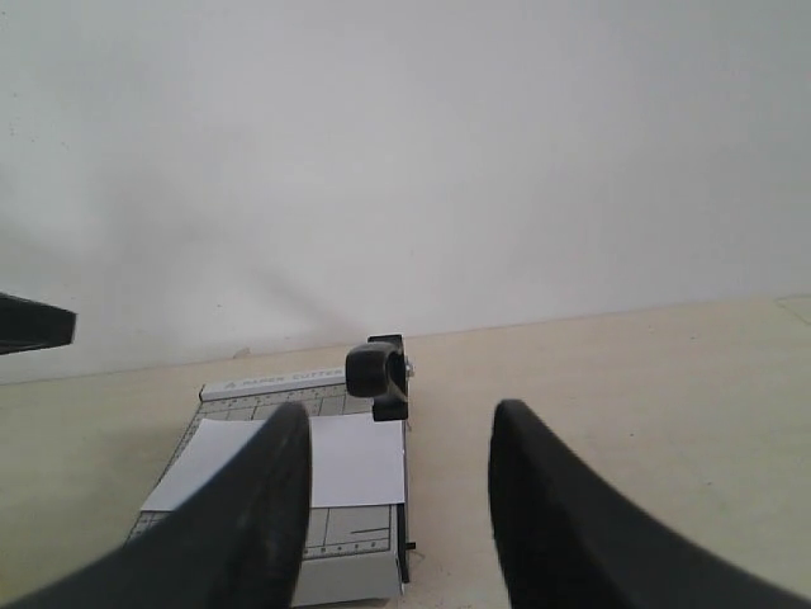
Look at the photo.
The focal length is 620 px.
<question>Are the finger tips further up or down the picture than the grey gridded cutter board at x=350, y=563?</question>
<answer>In the picture, the finger tips appear further up.</answer>
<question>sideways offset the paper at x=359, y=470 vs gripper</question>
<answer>2.8 cm left, roughly.</answer>
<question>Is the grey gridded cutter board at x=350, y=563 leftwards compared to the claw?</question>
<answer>Yes</answer>
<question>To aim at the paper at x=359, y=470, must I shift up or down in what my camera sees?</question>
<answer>Head down to aim at the paper at x=359, y=470.</answer>
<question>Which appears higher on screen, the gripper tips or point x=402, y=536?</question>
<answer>The gripper tips are higher in the picture.</answer>
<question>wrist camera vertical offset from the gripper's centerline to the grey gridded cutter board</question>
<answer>About 21.4 cm down.</answer>
